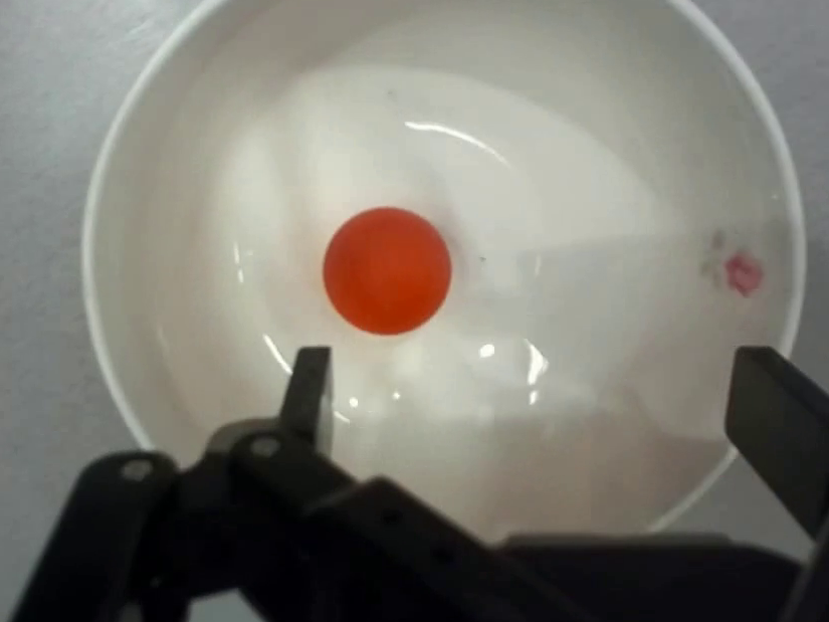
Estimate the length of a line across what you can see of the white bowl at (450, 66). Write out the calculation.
Real span ≈ 16.9 cm
Edge pixels: (112, 130), (800, 301)
Span in pixels = sqrt((800 - 112)^2 + (301 - 130)^2) = 709 px
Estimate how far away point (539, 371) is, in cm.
25.0
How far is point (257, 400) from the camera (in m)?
0.232
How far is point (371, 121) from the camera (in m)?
0.231
